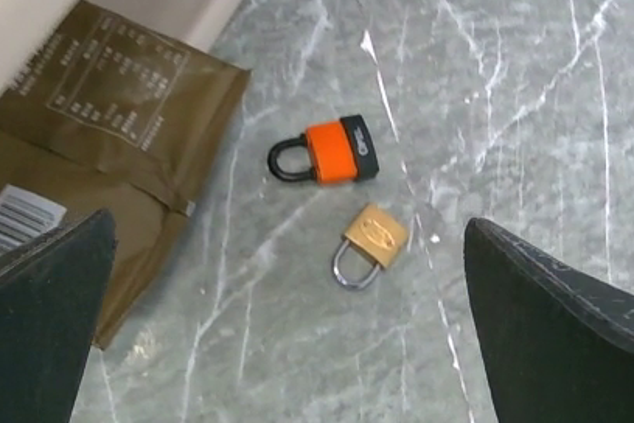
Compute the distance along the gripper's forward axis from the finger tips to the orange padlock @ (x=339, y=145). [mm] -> 190
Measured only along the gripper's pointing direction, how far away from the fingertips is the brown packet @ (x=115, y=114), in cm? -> 17.0
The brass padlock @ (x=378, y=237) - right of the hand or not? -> Yep
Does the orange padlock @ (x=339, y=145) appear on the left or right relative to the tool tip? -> right
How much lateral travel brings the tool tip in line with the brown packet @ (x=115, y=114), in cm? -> 11.4 left
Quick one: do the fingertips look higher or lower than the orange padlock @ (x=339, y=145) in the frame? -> Lower
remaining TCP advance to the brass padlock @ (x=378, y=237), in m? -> 0.137
